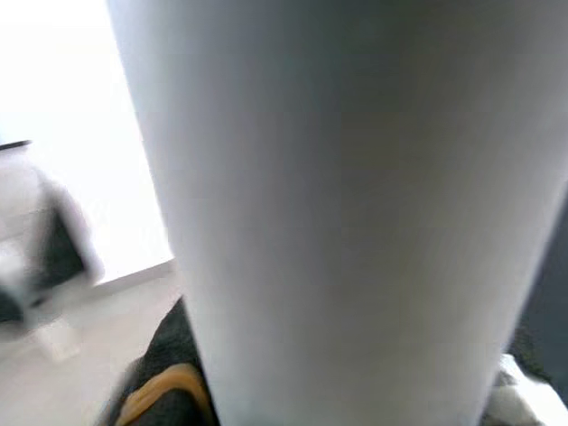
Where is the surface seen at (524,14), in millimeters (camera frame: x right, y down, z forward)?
(22, -18, 33)

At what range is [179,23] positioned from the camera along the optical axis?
0.04m

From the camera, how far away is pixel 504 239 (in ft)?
0.14

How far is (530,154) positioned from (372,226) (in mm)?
18

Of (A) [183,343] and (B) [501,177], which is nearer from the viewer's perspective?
(B) [501,177]

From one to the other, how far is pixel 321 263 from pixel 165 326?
1.33 inches

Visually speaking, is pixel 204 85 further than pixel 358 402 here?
No

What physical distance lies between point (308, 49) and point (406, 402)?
0.189 feet

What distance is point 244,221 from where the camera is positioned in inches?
1.60

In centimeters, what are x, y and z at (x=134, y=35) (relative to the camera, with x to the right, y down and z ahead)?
(-1.6, -1.9, 3.8)

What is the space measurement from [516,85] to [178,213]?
3.9cm

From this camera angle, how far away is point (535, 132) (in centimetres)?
3.7

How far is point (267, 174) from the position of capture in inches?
1.49

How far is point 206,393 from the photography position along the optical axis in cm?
6.3

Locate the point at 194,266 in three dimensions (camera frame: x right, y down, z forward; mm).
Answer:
(-12, 7, 48)

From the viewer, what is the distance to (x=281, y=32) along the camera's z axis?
33 mm

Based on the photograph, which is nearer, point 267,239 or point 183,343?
point 267,239

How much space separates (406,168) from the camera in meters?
0.04

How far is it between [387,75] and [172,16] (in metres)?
0.02

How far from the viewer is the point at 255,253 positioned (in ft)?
0.14
